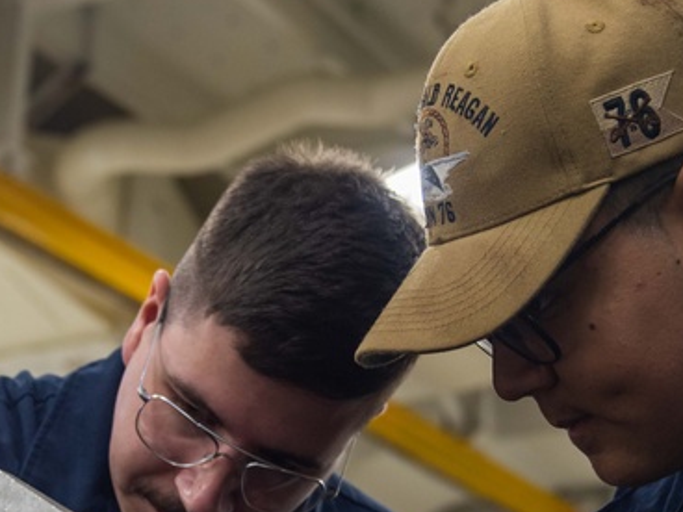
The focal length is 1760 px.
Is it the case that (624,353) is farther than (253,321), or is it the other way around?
(253,321)

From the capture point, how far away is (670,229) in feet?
4.07

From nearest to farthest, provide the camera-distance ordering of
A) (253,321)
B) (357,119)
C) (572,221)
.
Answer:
1. (572,221)
2. (253,321)
3. (357,119)

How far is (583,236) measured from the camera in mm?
1217

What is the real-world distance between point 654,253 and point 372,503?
765 millimetres

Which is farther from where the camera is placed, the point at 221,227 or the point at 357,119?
the point at 357,119

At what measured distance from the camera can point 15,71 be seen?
524 cm

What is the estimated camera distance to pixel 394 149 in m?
5.69

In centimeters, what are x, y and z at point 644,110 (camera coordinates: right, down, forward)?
(21, -10, 124)

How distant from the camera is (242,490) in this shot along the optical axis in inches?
62.5

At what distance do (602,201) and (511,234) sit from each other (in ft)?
0.22

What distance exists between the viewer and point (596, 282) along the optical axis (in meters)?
1.23

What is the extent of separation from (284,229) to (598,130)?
1.42ft

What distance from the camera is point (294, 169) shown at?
169 cm

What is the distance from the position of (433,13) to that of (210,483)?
13.7 feet

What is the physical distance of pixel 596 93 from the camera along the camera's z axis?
1.24m

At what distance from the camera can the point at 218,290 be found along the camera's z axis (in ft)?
5.21

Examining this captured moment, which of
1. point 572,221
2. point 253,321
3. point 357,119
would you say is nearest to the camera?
point 572,221

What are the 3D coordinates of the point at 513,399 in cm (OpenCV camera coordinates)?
(13, 11, 135)

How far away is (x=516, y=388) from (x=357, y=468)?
18.4 feet

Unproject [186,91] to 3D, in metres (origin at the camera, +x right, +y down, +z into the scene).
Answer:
(-0.54, -0.57, 6.14)

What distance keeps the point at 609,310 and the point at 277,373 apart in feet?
1.33

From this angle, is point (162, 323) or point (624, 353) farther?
point (162, 323)
